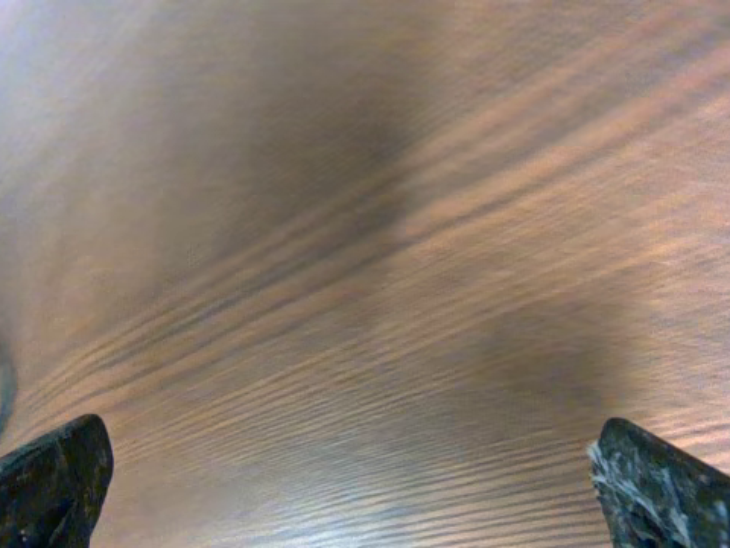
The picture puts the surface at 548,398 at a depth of 13 cm.
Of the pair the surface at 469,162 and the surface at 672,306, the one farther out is the surface at 469,162.
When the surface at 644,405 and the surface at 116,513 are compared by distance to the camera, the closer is the surface at 644,405.
